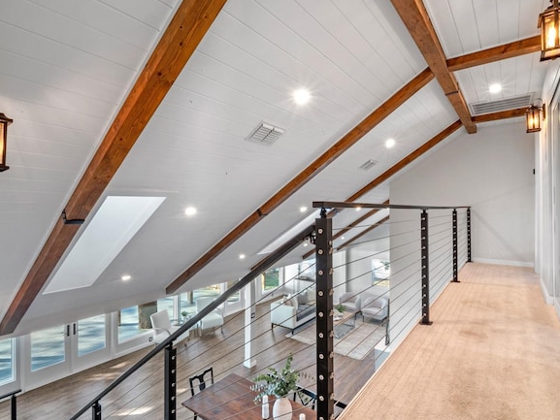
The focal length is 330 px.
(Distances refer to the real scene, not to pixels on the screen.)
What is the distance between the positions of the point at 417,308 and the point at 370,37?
521 cm

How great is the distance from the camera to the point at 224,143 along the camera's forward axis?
9.67 ft

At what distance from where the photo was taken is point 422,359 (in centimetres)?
200

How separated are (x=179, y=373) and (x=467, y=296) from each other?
5.37 m

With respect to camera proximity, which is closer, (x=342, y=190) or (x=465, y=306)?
(x=465, y=306)

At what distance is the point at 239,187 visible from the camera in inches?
151

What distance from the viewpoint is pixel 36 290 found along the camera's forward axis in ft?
11.8

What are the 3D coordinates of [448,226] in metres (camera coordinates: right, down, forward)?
(3.23, 0.31, 6.16)

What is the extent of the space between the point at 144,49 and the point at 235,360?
6.81 meters

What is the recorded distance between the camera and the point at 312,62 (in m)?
2.46

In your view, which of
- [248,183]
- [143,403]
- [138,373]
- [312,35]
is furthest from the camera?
[138,373]

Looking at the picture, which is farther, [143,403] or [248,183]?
[143,403]

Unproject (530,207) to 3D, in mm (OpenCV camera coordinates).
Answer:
(4093, -50, 5239)

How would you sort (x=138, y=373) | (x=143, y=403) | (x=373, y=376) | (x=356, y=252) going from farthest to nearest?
(x=356, y=252), (x=138, y=373), (x=143, y=403), (x=373, y=376)

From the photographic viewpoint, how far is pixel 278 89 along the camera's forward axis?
2.58 m

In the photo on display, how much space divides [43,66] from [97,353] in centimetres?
699

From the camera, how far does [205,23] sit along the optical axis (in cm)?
172

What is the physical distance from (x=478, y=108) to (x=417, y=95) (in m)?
1.65

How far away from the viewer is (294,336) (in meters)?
8.29

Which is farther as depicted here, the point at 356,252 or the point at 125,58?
the point at 356,252

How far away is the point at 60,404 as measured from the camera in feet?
18.2

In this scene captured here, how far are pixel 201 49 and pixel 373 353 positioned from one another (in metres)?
7.33

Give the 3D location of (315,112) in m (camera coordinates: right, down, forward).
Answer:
(0.34, -0.94, 3.09)
